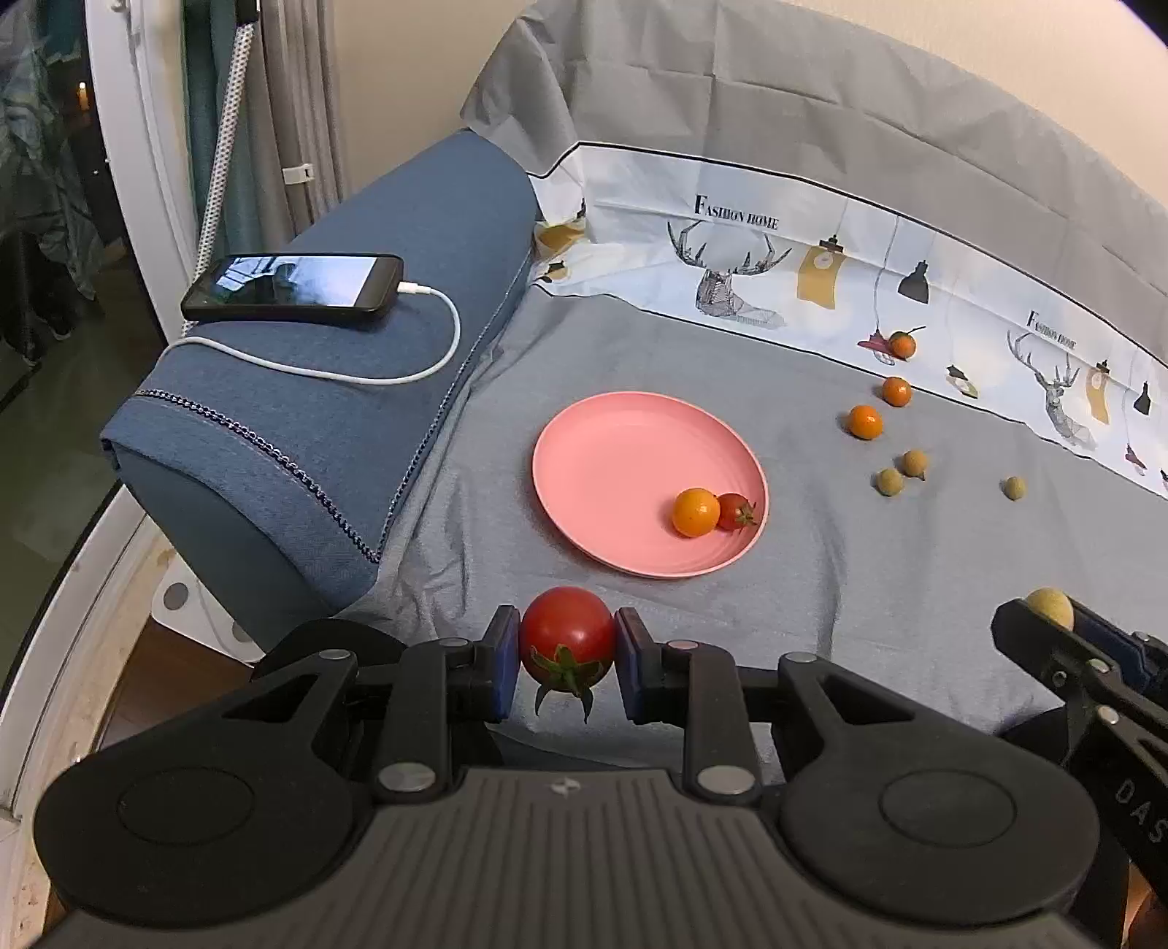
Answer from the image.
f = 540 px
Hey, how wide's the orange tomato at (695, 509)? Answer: 3.8cm
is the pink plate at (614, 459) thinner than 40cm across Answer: Yes
